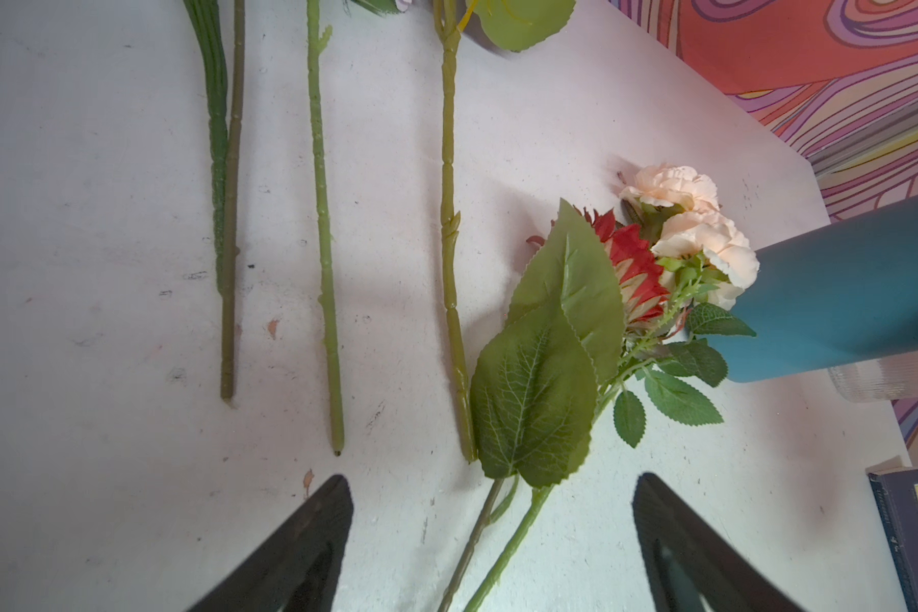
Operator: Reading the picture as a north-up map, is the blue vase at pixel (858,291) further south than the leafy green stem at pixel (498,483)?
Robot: no
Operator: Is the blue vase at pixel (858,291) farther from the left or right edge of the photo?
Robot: left
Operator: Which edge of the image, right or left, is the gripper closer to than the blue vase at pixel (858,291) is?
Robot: left
